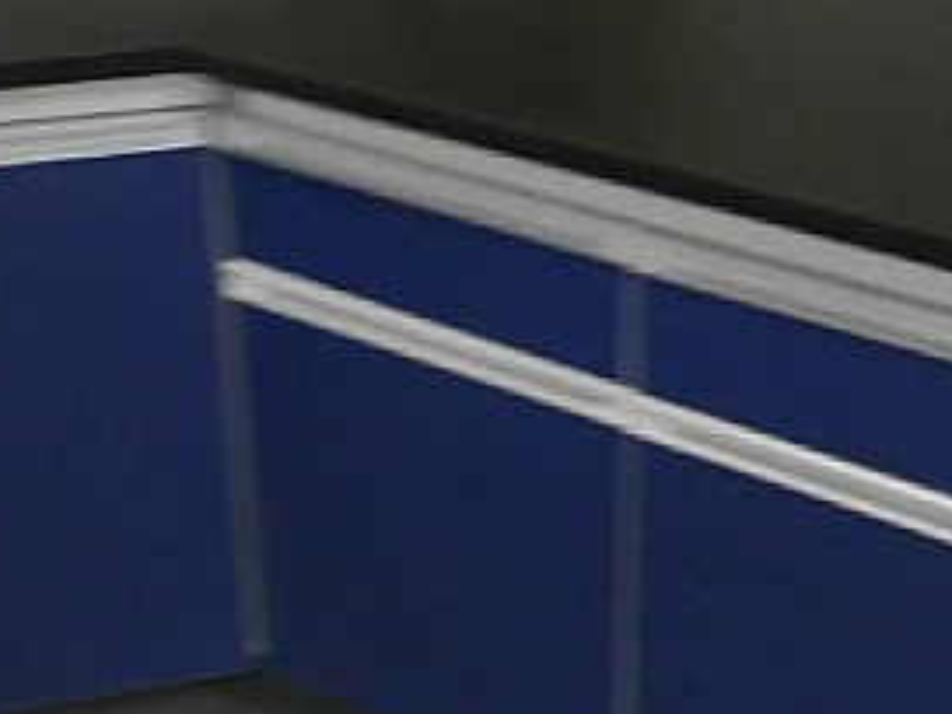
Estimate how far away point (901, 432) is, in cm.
121.9
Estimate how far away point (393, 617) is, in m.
1.583
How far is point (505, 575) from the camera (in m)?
1.485
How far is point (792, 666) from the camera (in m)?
1.363
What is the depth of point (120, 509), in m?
1.599
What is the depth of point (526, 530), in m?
1.452
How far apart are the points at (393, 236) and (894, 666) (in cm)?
51.7
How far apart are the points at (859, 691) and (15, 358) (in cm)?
76.5
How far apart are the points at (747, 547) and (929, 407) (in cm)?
21.2
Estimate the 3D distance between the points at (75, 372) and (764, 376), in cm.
63.2
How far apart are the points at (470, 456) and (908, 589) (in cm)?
38.2
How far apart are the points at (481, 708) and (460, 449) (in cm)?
28.4
